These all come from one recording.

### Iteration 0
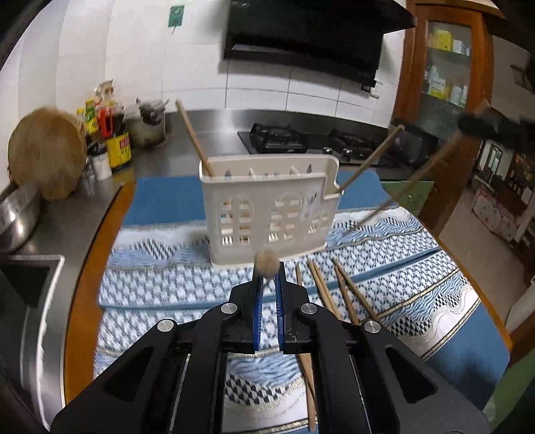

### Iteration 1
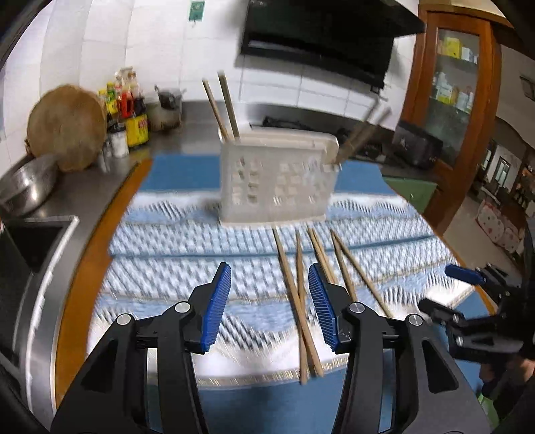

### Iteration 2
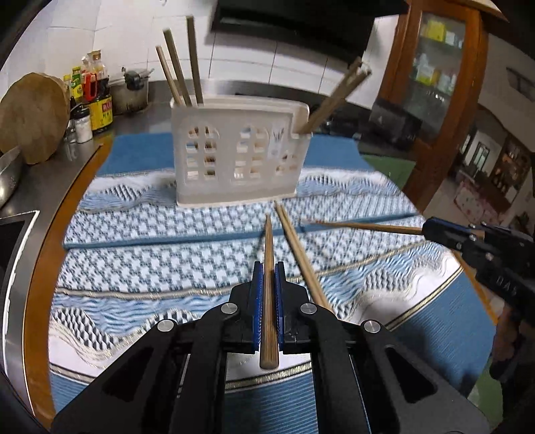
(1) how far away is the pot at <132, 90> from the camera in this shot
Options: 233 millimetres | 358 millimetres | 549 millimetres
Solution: 549 millimetres
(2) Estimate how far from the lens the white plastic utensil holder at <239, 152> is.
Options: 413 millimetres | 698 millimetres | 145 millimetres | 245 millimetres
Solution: 245 millimetres
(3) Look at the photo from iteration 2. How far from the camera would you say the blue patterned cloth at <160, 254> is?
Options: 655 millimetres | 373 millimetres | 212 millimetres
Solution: 212 millimetres
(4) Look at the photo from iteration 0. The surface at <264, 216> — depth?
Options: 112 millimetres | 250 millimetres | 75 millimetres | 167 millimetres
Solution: 250 millimetres
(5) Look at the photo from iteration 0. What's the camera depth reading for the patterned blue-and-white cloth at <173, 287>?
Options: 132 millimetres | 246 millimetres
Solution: 246 millimetres
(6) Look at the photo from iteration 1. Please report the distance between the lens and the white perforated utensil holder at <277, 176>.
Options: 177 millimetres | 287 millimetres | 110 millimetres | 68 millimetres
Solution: 287 millimetres
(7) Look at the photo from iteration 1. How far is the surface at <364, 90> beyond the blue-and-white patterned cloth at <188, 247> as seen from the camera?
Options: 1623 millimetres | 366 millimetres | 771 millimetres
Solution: 771 millimetres
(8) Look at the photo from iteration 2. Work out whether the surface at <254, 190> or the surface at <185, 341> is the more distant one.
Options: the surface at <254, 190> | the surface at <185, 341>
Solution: the surface at <254, 190>
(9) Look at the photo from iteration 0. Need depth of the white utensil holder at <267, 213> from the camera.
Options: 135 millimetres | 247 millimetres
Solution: 247 millimetres
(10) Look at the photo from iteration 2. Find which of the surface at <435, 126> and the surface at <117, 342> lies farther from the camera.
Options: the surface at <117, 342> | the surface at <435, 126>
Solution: the surface at <435, 126>
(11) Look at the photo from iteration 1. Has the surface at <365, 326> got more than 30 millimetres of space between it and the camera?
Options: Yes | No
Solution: Yes
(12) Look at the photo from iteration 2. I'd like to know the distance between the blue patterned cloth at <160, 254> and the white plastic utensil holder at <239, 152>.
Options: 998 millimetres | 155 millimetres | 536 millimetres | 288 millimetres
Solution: 155 millimetres
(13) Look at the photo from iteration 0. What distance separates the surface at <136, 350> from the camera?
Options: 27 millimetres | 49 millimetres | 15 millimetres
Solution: 49 millimetres
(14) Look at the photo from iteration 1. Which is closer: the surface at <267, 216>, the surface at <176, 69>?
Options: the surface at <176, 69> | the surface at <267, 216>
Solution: the surface at <267, 216>
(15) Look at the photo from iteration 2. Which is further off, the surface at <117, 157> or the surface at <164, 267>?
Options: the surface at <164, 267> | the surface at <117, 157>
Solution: the surface at <117, 157>
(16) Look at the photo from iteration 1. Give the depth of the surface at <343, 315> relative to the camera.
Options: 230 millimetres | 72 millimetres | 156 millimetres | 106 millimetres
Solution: 72 millimetres
